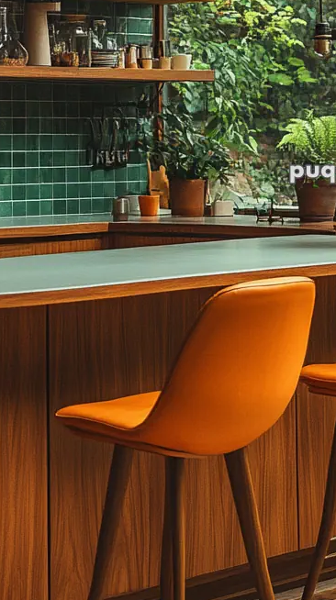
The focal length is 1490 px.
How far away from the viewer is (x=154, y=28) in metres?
6.56

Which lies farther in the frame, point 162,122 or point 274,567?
point 162,122

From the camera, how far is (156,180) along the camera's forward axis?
6283 millimetres

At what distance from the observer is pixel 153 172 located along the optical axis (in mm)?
6288

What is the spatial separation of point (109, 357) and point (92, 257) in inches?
11.4

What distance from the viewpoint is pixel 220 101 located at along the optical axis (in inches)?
248

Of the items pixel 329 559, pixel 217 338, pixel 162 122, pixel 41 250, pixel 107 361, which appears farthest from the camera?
pixel 162 122

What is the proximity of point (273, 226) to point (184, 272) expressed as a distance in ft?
6.15

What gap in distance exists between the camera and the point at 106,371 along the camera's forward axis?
3878 millimetres

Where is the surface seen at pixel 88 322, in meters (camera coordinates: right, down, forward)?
(-0.20, 0.06, 3.81)

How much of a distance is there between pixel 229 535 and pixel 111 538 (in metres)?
0.99

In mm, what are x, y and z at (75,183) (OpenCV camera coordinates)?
(-397, -502, 6383)

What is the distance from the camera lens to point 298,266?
11.9 feet

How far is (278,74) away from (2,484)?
9.62ft

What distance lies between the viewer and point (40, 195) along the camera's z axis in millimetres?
6255

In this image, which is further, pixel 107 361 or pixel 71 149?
pixel 71 149

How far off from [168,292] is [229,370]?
61cm

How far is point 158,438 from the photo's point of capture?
10.0 feet

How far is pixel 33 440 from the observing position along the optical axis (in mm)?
3718

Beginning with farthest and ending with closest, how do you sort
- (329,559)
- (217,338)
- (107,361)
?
(329,559)
(107,361)
(217,338)

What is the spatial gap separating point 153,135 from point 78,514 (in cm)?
301

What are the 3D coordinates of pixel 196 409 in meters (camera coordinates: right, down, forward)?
(0.06, 0.22, 3.05)

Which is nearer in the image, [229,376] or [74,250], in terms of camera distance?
[229,376]
